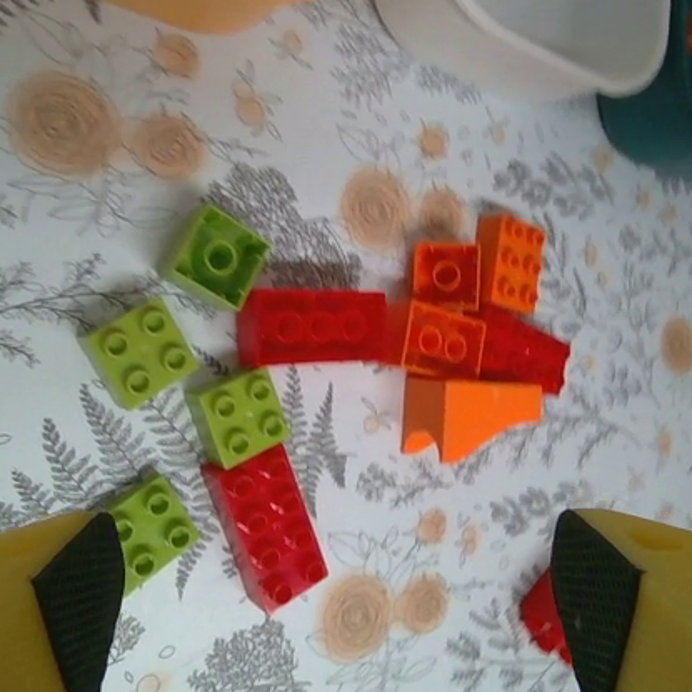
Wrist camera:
Seen in this image, does the gripper lie left or right of the red lego at (257,497)? Answer: right
Tell me if the gripper is on the right or left side of the lime brick at (139,352) as shown in the photo. Answer: right
